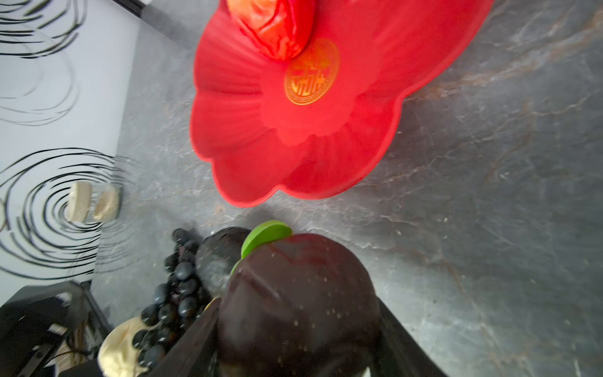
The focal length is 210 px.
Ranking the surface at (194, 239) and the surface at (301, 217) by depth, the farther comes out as the surface at (194, 239).
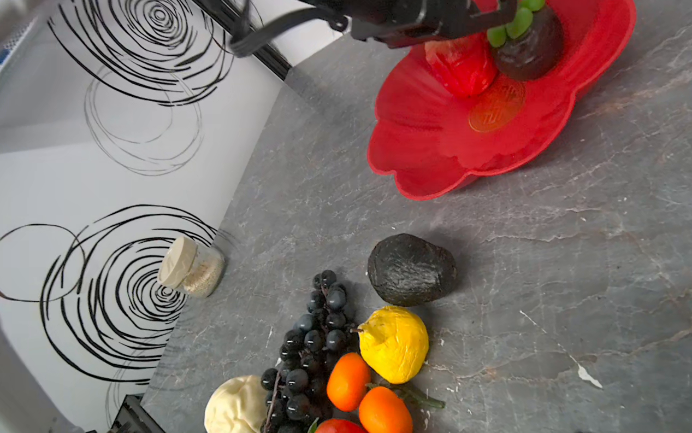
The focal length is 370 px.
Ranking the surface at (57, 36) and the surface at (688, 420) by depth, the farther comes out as the surface at (57, 36).
